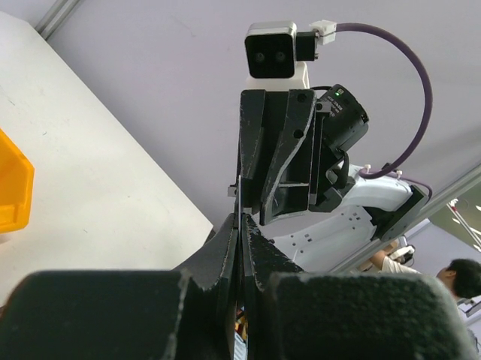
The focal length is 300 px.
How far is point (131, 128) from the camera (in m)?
0.81
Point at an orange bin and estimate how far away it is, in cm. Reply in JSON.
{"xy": [16, 168], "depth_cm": 30.2}
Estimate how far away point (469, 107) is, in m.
0.71
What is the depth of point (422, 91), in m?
0.71
